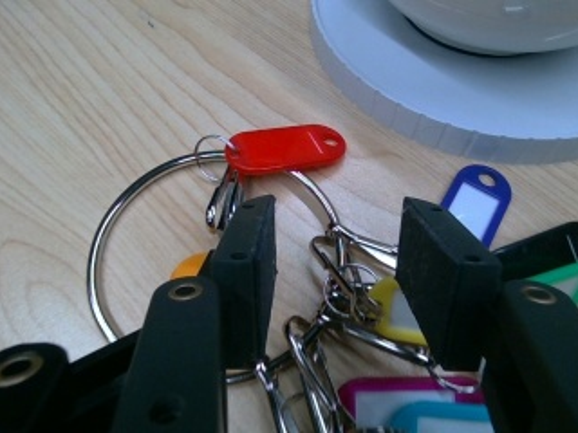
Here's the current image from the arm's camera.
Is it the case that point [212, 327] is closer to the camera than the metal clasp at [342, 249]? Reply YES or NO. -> YES.
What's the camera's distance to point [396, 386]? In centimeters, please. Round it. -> That's 11 centimeters.
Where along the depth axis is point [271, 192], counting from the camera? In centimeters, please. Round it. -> Roughly 15 centimeters.
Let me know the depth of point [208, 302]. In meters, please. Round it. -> Roughly 0.07 meters from the viewpoint.
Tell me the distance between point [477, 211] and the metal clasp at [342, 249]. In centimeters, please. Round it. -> It's about 5 centimeters.
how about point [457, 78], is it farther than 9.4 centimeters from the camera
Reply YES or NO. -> YES.
